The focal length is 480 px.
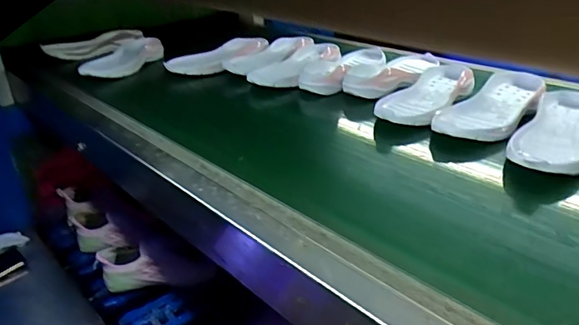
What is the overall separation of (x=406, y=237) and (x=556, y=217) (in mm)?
163

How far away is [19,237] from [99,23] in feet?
1.681

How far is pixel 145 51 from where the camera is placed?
1.011 m

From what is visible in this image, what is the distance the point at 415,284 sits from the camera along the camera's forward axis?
0.411 metres

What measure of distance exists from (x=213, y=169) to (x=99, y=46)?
61.9cm

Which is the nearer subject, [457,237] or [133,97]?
[457,237]

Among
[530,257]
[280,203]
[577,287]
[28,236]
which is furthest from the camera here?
[28,236]

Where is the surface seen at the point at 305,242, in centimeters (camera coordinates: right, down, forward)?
(1.5, 7.6, 45.2)

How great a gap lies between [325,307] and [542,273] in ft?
0.630

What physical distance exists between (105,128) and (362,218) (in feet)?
1.397

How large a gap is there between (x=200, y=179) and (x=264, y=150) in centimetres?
14.4

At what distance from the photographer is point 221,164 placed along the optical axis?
62.1 cm

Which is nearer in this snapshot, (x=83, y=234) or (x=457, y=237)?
(x=457, y=237)

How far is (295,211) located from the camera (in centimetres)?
52.4

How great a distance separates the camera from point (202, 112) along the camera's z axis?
0.829 metres

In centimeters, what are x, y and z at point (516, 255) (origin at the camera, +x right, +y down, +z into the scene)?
(21.0, 8.6, 44.2)

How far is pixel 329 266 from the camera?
1.380 ft

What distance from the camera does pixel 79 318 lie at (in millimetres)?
870

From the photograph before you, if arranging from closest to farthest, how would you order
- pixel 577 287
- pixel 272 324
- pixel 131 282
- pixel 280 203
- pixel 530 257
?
pixel 577 287 < pixel 530 257 < pixel 280 203 < pixel 272 324 < pixel 131 282

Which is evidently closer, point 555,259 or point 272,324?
point 555,259

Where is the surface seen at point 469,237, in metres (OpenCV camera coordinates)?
(0.178, 0.075, 0.472)

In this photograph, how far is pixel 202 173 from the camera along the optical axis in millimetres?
578

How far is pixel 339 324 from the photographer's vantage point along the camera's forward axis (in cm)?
40.0
